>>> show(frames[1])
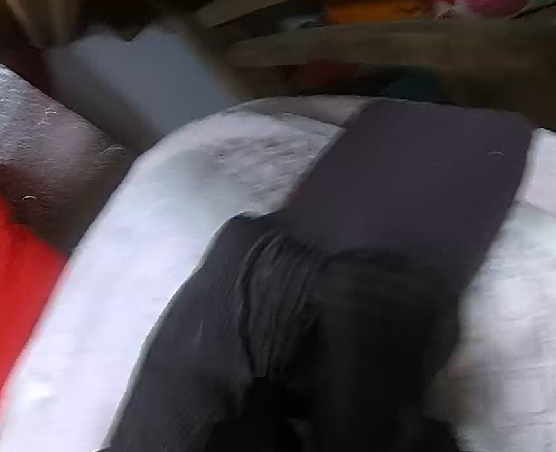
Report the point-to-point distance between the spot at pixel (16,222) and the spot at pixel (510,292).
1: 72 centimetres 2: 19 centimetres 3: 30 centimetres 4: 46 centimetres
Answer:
1: 72 centimetres
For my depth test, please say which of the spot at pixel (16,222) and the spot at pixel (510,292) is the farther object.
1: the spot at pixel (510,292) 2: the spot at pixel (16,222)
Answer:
2: the spot at pixel (16,222)
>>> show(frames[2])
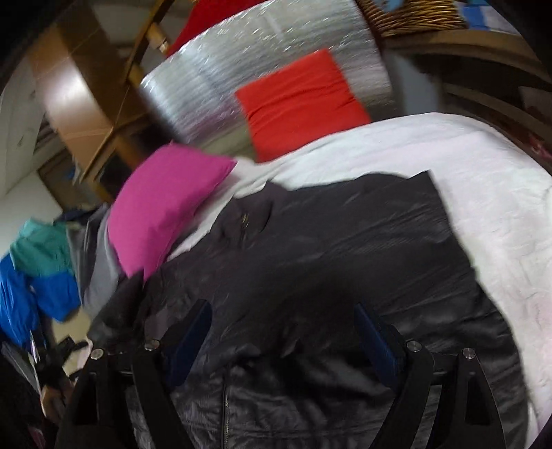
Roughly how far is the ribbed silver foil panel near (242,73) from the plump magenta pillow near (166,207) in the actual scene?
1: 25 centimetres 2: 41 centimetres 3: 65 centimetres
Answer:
3: 65 centimetres
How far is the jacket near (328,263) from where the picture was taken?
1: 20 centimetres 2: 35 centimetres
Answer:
1: 20 centimetres
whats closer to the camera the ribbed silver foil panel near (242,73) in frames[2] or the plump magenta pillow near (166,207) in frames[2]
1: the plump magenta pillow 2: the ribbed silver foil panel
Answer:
1: the plump magenta pillow
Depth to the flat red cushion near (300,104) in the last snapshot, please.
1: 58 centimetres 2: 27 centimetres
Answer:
1: 58 centimetres
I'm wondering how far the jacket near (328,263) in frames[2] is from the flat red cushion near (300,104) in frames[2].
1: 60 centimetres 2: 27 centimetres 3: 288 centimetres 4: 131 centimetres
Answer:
1: 60 centimetres
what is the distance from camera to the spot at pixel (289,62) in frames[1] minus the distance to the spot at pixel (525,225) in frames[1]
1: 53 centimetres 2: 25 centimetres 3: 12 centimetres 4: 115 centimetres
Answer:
1: 53 centimetres
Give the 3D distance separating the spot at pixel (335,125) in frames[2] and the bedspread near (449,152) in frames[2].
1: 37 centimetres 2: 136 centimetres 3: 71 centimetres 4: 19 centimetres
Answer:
1: 37 centimetres
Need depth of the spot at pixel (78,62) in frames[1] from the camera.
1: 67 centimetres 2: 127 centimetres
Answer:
1: 67 centimetres
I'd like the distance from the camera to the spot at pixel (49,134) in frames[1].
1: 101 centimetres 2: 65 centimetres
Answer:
2: 65 centimetres
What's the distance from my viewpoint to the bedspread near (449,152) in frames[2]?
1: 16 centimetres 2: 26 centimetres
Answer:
2: 26 centimetres
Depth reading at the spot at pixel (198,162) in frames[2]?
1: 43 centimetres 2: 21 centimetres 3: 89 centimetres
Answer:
1: 43 centimetres
